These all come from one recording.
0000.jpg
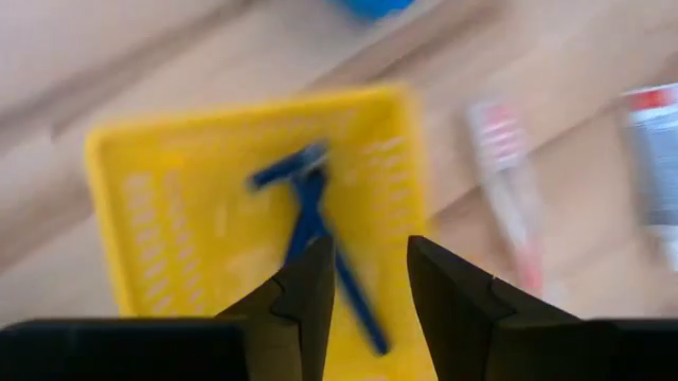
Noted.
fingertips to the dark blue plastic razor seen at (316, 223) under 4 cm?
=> No.
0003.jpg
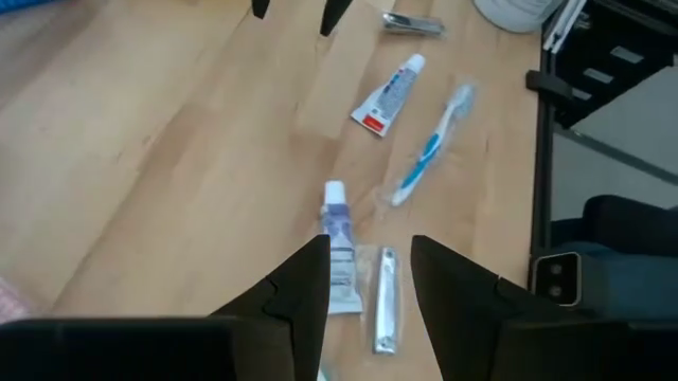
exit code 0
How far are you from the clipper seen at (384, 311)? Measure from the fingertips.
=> 15.8 cm from the fingertips.
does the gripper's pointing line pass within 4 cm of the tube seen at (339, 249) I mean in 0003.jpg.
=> No.
